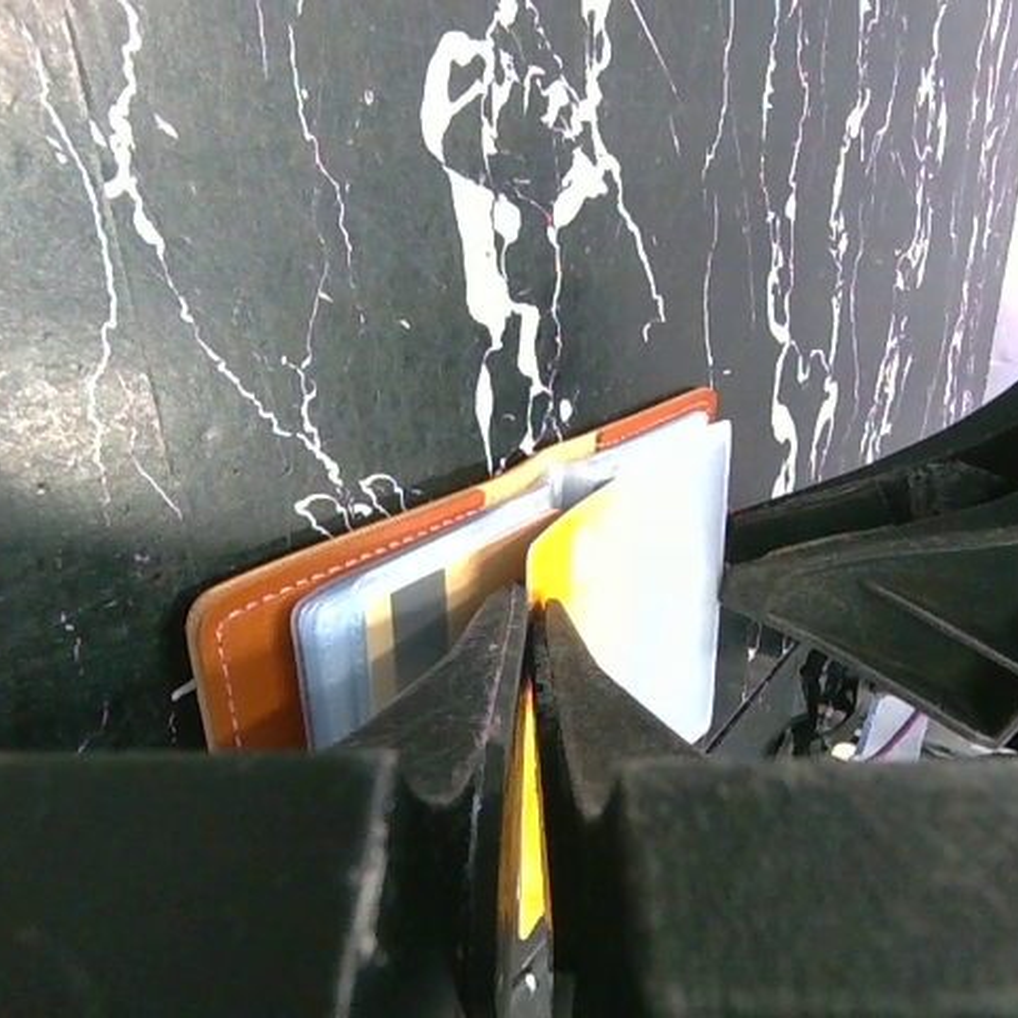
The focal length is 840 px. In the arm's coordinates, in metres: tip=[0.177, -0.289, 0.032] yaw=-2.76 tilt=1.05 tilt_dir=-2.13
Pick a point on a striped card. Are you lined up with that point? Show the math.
Striped card: at (384, 633)
Where the gripper would land if lowered vertically: (482, 605)
Offset right in the image ≈ -0.026 m
Offset up in the image ≈ 0.006 m (measured parallel to the ground, though from here the point appears below the landing spot)
Image right, in the arm's axes = (cos(yaw), sin(yaw)) = (cos(-2.76), sin(-2.76)) = (-0.928, -0.372)
Image up, in the arm's axes = (-sin(yaw), cos(yaw)) = (0.372, -0.928)
Move = offset right * image right + offset up * image up = -0.026 * (-0.928, -0.372) + 0.006 * (0.372, -0.928) = (0.026, 0.004) m
New position = tip + move = (0.177, -0.289) + (0.026, 0.004) = (0.203, -0.285) m
Distance to move = sqrt(0.026^2 + 0.004^2) = 0.026 m
Lined up (within 0.02 m)? 0.026 >= 0.02, so no
